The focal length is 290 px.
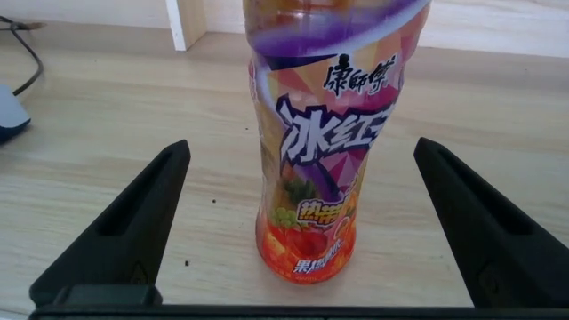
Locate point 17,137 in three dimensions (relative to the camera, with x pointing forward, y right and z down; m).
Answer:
(0.302, -0.276, -0.026)

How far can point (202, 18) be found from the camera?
52.6cm

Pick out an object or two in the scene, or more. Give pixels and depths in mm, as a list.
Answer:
- bottle (333, 142): 101 mm

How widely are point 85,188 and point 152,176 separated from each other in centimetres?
20.2

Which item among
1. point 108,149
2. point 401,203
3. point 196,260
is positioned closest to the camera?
point 196,260

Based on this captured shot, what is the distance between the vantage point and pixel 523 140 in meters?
0.321

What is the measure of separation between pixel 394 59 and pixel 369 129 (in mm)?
24

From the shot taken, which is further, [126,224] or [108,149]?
[108,149]

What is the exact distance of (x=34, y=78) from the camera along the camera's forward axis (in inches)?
15.25

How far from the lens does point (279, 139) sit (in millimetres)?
106

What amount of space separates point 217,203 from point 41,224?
0.435 ft

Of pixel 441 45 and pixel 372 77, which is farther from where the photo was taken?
pixel 441 45

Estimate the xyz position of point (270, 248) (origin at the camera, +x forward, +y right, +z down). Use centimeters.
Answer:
(17.0, -0.7, 5.0)

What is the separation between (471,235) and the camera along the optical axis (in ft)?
0.275

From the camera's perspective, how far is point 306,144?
4.04 inches

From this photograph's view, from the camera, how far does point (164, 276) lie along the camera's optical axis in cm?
19.4

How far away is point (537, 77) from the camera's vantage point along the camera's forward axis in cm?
43.2

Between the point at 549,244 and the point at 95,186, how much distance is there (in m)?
0.292
